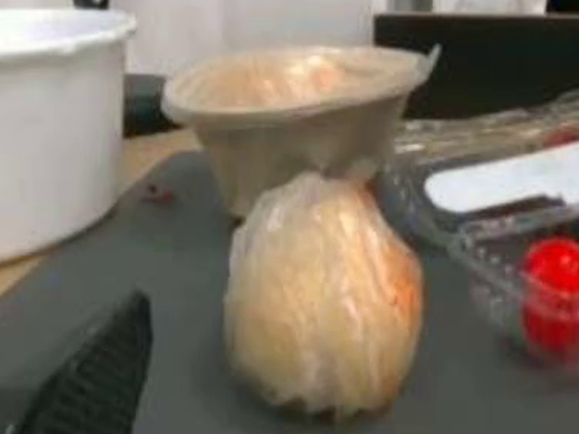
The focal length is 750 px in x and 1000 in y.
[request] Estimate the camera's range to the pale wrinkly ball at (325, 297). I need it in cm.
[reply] Roughly 26.6 centimetres
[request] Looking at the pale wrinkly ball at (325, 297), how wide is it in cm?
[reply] Roughly 7.3 centimetres
